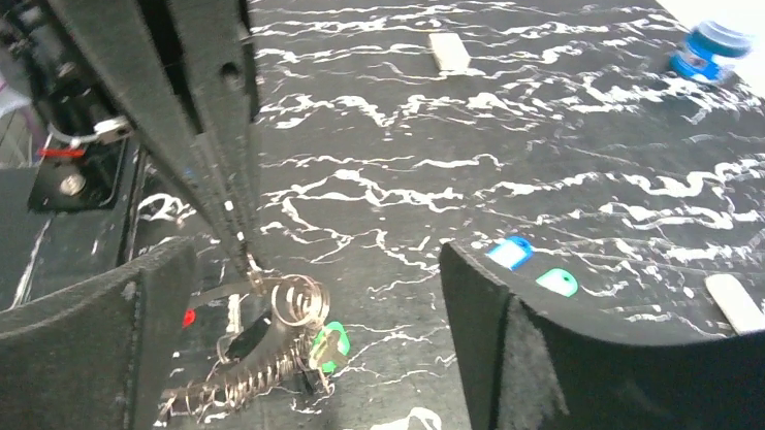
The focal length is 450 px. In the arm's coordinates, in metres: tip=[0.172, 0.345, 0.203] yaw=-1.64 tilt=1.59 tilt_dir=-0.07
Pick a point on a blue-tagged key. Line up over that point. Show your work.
Blue-tagged key: pixel (510, 255)
Spot straight below the gripper: (310, 411)
Offset right in the image ≈ 0.161 m
Offset up in the image ≈ 0.118 m
Image right, in the arm's axes = (cos(yaw), sin(yaw)) = (cos(-1.64), sin(-1.64)) = (-0.069, -0.998)
Image up, in the arm's axes = (-sin(yaw), cos(yaw)) = (0.998, -0.069)
Move = offset right · image right + offset up · image up = 0.161 · (-0.069, -0.998) + 0.118 · (0.998, -0.069) = (0.107, -0.169) m
Goal = tip + move = (0.172, 0.345) + (0.107, -0.169) = (0.279, 0.176) m
Length of the move = √(0.107² + (-0.169)²) = 0.200 m
Lined up already (within 0.02 m)? 0.200 ≥ 0.02, so no
